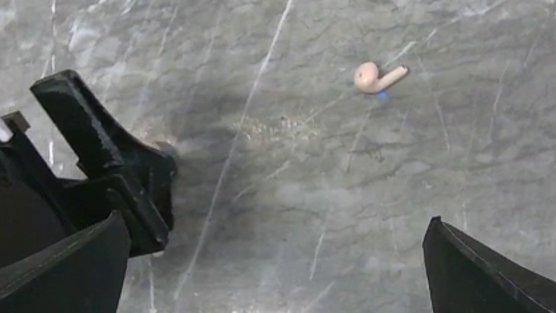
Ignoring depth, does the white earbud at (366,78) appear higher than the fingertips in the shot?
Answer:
Yes.
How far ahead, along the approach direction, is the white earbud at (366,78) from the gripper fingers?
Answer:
About 16.2 cm along the axis.
